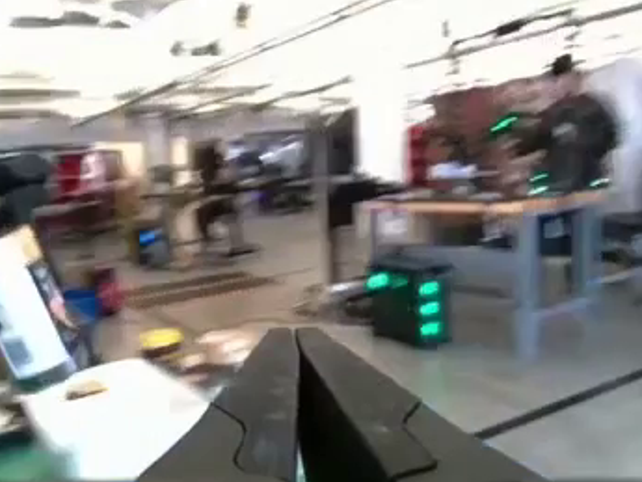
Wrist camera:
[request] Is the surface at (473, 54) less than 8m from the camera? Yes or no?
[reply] yes
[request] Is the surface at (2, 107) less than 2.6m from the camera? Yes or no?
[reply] no
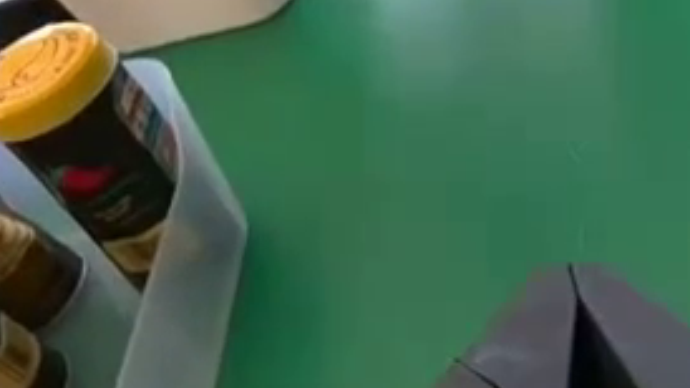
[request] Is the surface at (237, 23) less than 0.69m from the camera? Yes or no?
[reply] yes
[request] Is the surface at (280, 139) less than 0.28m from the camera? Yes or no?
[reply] no
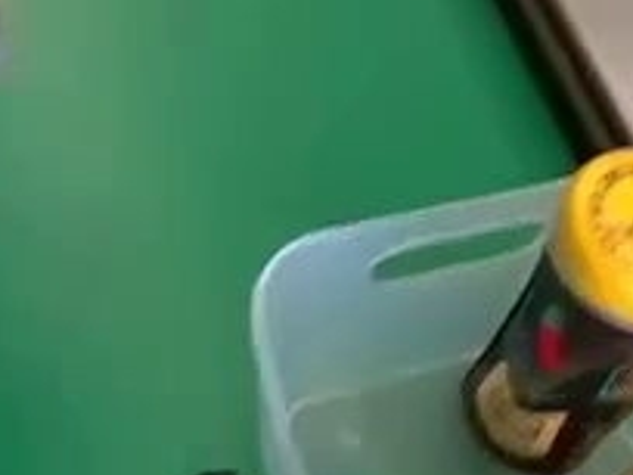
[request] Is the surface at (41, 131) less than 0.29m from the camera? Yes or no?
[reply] no
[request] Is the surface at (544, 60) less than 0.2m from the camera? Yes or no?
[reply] no
